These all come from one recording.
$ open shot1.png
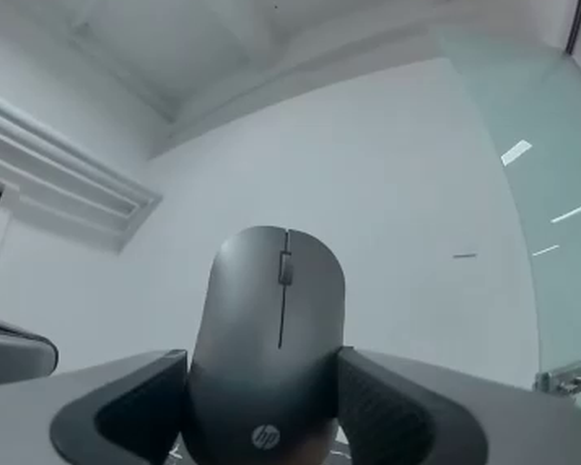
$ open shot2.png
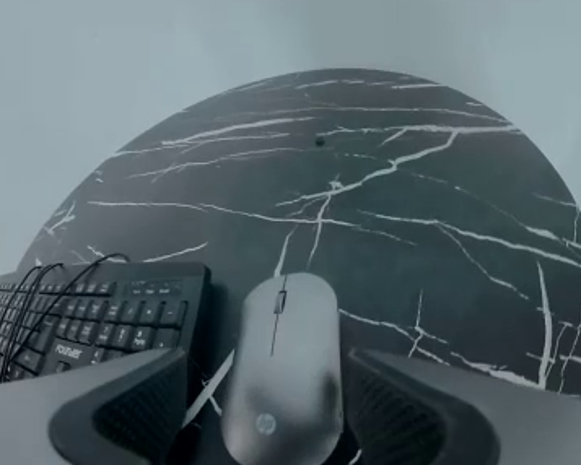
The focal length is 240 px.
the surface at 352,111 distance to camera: 33 cm
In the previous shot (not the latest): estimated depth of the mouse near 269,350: 9 cm
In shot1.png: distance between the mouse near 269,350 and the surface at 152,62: 275 cm
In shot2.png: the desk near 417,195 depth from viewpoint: 20 cm
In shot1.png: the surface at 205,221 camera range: 143 cm
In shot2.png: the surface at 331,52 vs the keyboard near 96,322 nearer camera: the keyboard near 96,322
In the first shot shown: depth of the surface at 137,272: 160 cm
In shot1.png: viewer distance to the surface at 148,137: 206 cm
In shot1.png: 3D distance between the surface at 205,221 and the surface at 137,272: 74 cm
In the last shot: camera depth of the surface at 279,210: 23 cm
